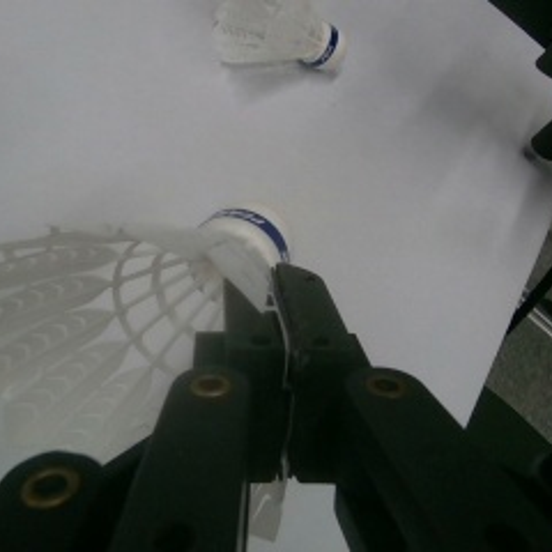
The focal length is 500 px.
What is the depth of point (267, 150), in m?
0.272
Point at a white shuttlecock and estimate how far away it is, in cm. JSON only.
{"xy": [270, 31], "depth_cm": 30.0}
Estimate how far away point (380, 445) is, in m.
0.060
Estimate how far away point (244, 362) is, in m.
0.083
